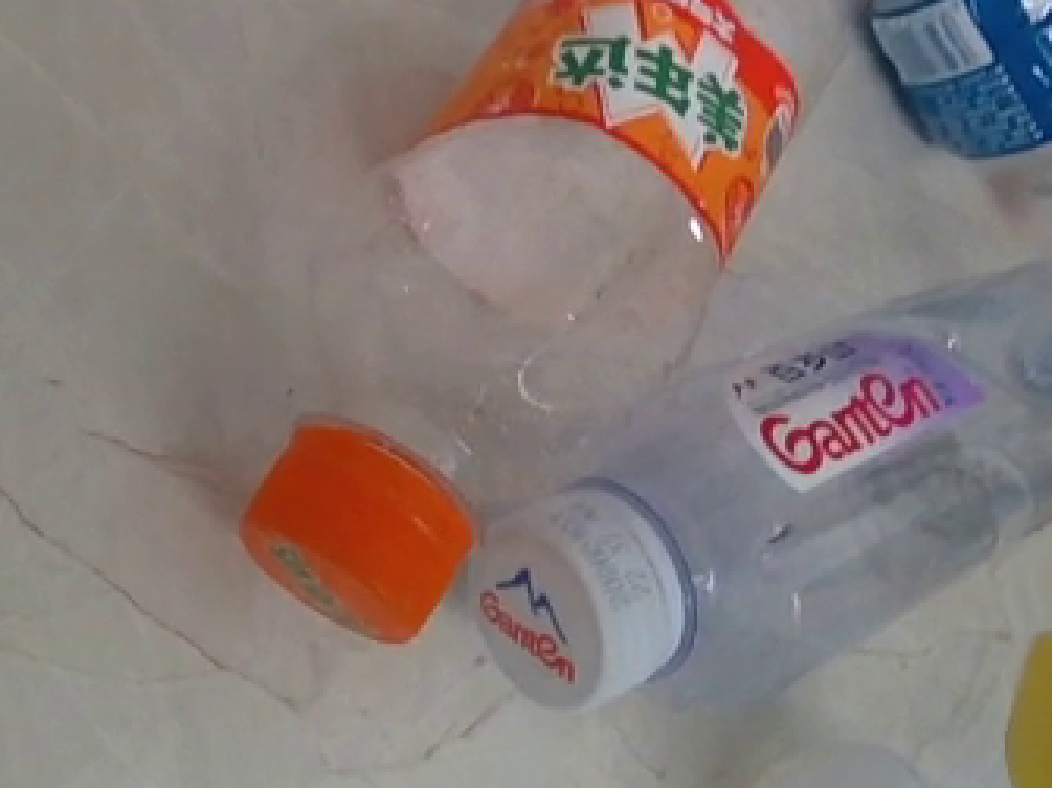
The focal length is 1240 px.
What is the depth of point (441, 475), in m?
0.169
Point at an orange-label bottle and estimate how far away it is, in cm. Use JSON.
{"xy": [607, 120], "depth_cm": 18.2}
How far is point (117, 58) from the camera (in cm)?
20.1
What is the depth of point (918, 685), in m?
0.286
